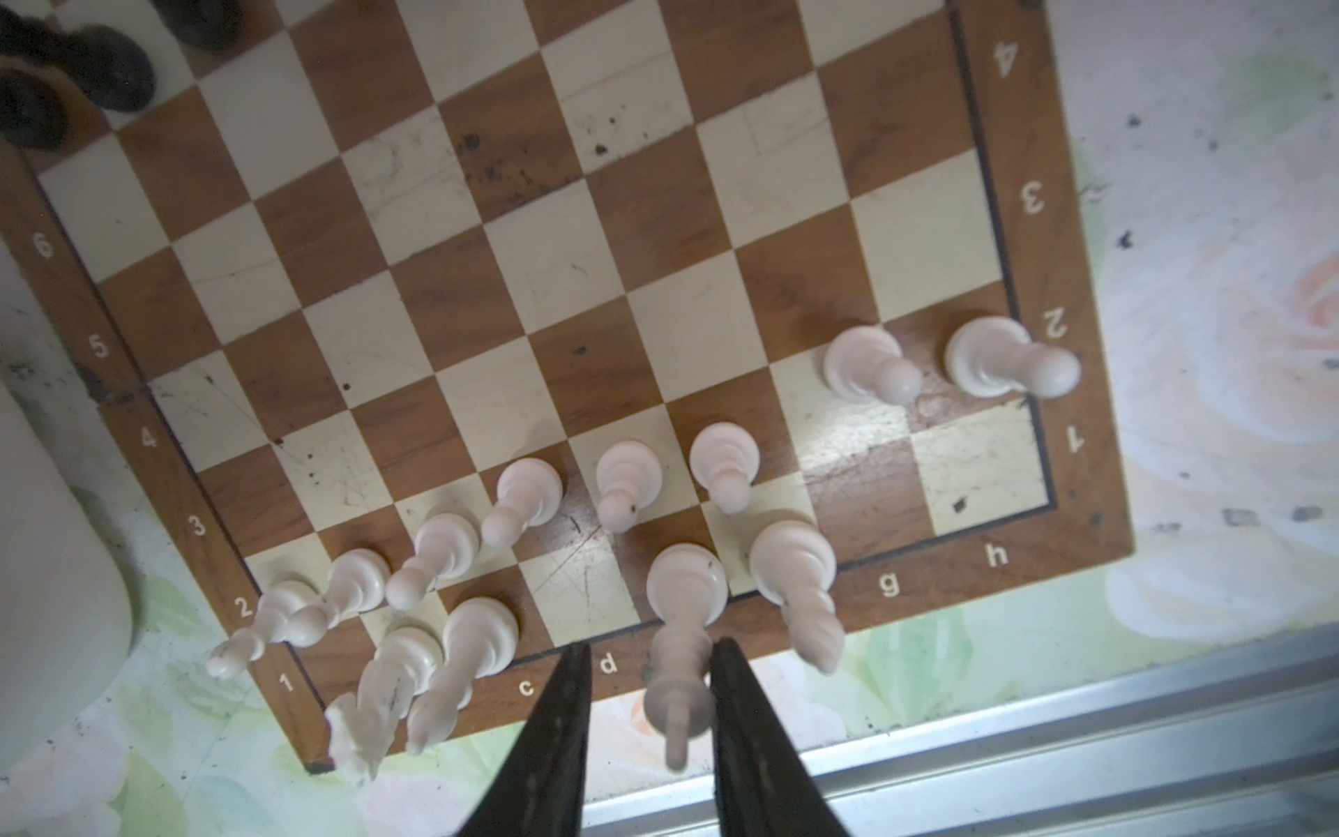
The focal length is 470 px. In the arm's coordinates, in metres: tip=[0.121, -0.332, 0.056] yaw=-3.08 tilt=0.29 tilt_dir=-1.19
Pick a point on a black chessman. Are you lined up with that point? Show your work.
Black chessman: at (104, 62)
Spot straight below the gripper: (649, 674)
Gap right in the image ≈ -0.122 m
Gap up in the image ≈ 0.117 m
Image right, in the arm's axes = (cos(yaw), sin(yaw)) = (cos(-3.08), sin(-3.08)) = (-0.998, -0.062)
Image up, in the arm's axes = (-sin(yaw), cos(yaw)) = (0.062, -0.998)
Move = gap right × image right + gap up × image up = -0.122 × (-0.998, -0.062) + 0.117 × (0.062, -0.998) = (0.129, -0.109) m
Goal = tip + move = (0.121, -0.332) + (0.129, -0.109) = (0.250, -0.441) m
Distance to move = √(0.129² + (-0.109)²) = 0.169 m
Lined up (within 0.02 m)? 0.169 ≥ 0.02, so no
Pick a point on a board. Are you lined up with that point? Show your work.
Board: at (439, 239)
Spot straight below the gripper: (649, 674)
Gap right in the image ≈ -0.051 m
Gap up in the image ≈ 0.082 m
Image right, in the arm's axes = (cos(yaw), sin(yaw)) = (cos(-3.08), sin(-3.08)) = (-0.998, -0.062)
Image up, in the arm's axes = (-sin(yaw), cos(yaw)) = (0.062, -0.998)
Move = gap right × image right + gap up × image up = -0.051 × (-0.998, -0.062) + 0.082 × (0.062, -0.998) = (0.056, -0.079) m
Goal = tip + move = (0.121, -0.332) + (0.056, -0.079) = (0.177, -0.411) m
Distance to move = √(0.056² + (-0.079)²) = 0.097 m
Lined up (within 0.02 m)? 0.097 ≥ 0.02, so no
